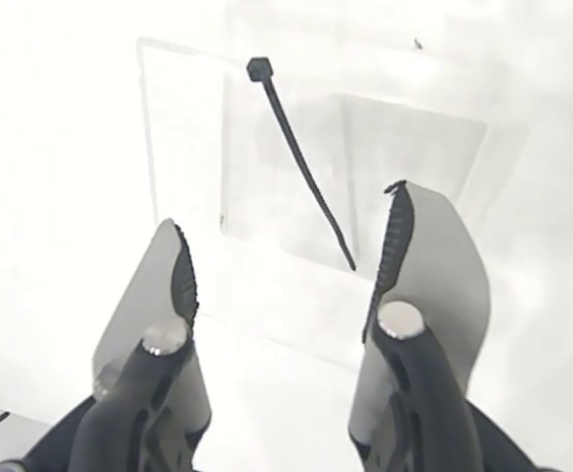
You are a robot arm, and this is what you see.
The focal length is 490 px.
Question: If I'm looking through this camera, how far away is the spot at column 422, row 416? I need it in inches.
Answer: about 2.8 in

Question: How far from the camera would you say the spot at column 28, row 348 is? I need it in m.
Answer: about 0.333 m

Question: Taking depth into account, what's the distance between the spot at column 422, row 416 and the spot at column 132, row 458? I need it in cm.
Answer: about 4.4 cm

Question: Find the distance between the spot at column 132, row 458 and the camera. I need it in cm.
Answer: about 6.8 cm

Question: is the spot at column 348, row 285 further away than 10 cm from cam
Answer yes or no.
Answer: yes

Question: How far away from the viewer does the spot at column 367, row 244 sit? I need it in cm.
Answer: about 17.5 cm

